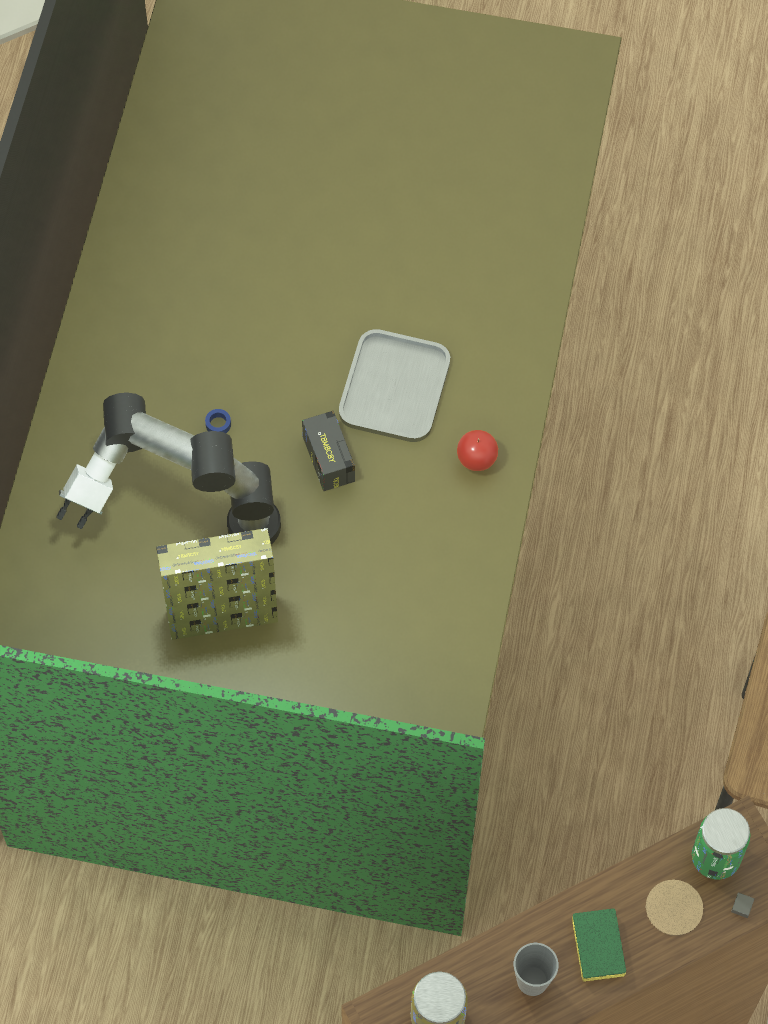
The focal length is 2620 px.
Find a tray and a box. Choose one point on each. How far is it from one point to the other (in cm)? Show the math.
Tray: pixel (394, 385), depth ~ 501.5 cm
Box: pixel (218, 583), depth ~ 460.1 cm
Offset in the image plane ~ 48.2 cm
Depth offset = 501.5 - 460.1 = 41.4 cm
Distance = sqrt(offset in the image plane**2 + depth offset**2) = sqrt(48.2**2 + 41.4**2) = 63.5 cm
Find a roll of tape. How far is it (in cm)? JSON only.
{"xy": [218, 414], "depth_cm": 497.5}
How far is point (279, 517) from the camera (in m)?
4.86
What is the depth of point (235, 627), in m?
4.79
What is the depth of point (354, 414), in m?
4.99
